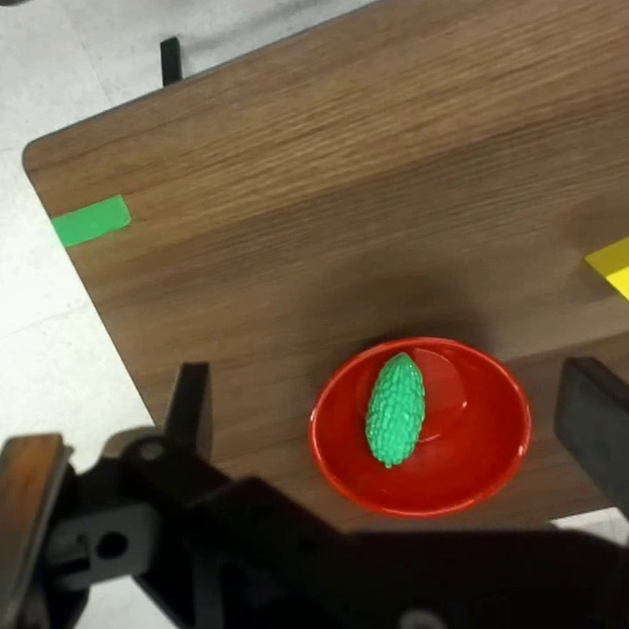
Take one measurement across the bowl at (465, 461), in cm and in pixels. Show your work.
True span ≈ 16.0 cm
Edges: (310, 427), (530, 427)
Apparent span = 530 − 310 = 220 px
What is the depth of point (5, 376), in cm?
137.0
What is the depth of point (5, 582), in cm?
8.3
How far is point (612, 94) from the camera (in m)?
0.419
